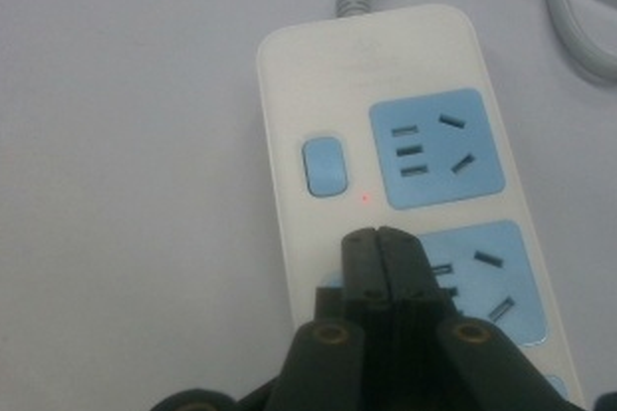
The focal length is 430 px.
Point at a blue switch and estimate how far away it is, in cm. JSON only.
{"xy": [326, 171], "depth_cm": 12.5}
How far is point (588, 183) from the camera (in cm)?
15.3
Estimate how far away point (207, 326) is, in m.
0.144
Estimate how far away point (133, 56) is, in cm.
16.9
